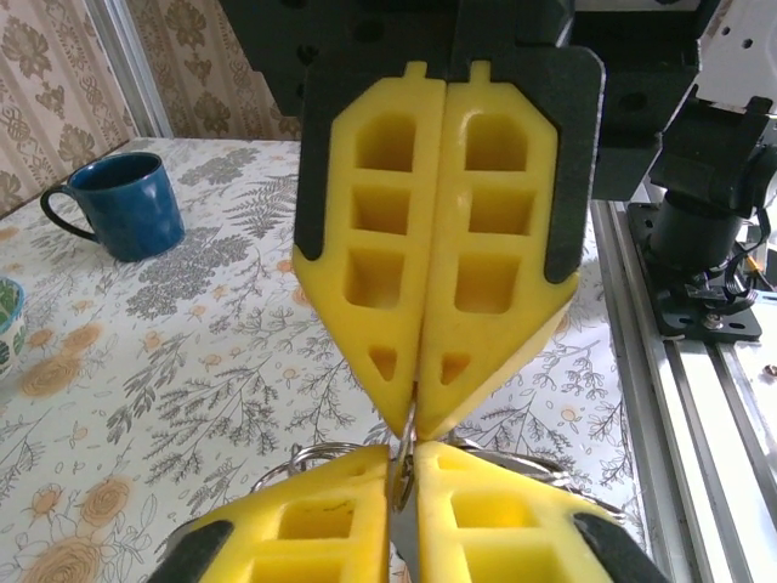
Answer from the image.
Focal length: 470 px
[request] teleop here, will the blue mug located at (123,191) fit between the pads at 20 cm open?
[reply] yes
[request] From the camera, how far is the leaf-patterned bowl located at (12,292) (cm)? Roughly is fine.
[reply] 38 cm
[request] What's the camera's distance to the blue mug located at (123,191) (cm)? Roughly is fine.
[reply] 44 cm
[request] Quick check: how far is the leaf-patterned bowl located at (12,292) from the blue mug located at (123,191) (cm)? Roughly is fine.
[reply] 13 cm
